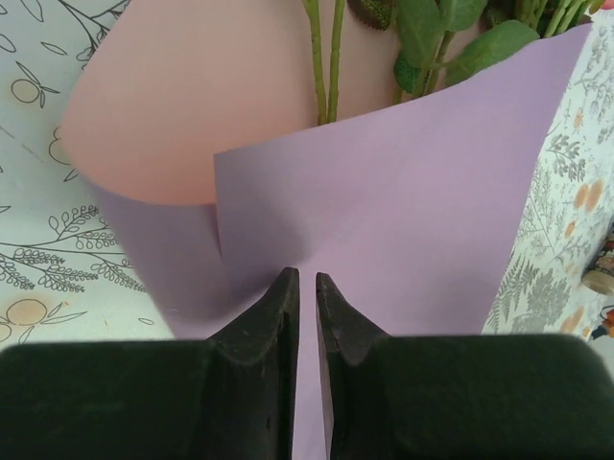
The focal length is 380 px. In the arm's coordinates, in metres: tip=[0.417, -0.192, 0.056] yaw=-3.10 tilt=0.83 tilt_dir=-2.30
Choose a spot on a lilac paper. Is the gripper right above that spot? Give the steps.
Lilac paper: pixel (293, 206)
Spot straight below the gripper: (282, 264)
Offset right in the image ≈ 0.003 m
Offset up in the image ≈ 0.026 m
Image right, in the arm's axes = (cos(yaw), sin(yaw)) = (cos(-3.10), sin(-3.10)) = (-0.999, -0.042)
Image up, in the arm's axes = (-sin(yaw), cos(yaw)) = (0.042, -0.999)
Move = offset right × image right + offset up × image up = 0.003 × (-0.999, -0.042) + 0.026 × (0.042, -0.999) = (-0.002, -0.026) m
Goal = tip + move = (0.417, -0.192) + (-0.002, -0.026) = (0.415, -0.218) m
Distance to move = √((-0.002)² + (-0.026)²) = 0.026 m
Lined up (within 0.02 m)? 0.026 ≥ 0.02, so no
